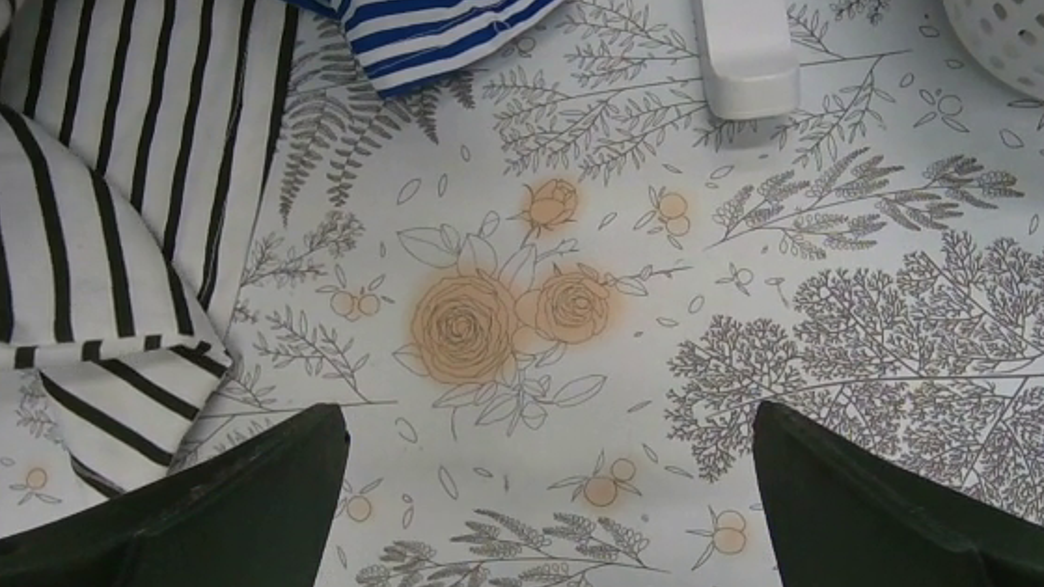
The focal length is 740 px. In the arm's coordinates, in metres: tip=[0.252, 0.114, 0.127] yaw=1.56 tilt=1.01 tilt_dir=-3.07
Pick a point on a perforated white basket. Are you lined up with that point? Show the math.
Perforated white basket: at (1041, 12)
Going straight down, the gripper lands at: (590, 425)
Offset right in the picture: about 0.131 m
Offset up in the picture: about 0.113 m
Picture right, in the arm's axes = (cos(yaw), sin(yaw)) = (cos(1.56), sin(1.56)) = (0.011, 1.000)
Picture up, in the arm's axes = (-sin(yaw), cos(yaw)) = (-1.000, 0.011)
Move = offset right * picture right + offset up * picture up = 0.131 * (0.011, 1.000) + 0.113 * (-1.000, 0.011) = (-0.112, 0.132) m
New position = tip + move = (0.252, 0.114) + (-0.112, 0.132) = (0.140, 0.246) m
Length of the move = sqrt((-0.112)^2 + 0.132^2) = 0.173 m
Lined up (within 0.02 m)? 0.173 >= 0.02, so no
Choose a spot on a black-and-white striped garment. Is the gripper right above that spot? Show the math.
Black-and-white striped garment: at (150, 68)
Going straight down, the gripper lands at: (590, 425)
Offset right in the picture: about -0.181 m
Offset up in the picture: about 0.145 m
Picture right, in the arm's axes = (cos(yaw), sin(yaw)) = (cos(1.56), sin(1.56)) = (0.011, 1.000)
Picture up, in the arm's axes = (-sin(yaw), cos(yaw)) = (-1.000, 0.011)
Move = offset right * picture right + offset up * picture up = -0.181 * (0.011, 1.000) + 0.145 * (-1.000, 0.011) = (-0.147, -0.179) m
New position = tip + move = (0.252, 0.114) + (-0.147, -0.179) = (0.105, -0.065) m
Length of the move = sqrt((-0.147)^2 + (-0.179)^2) = 0.232 m
Lined up (within 0.02 m)? 0.232 >= 0.02, so no
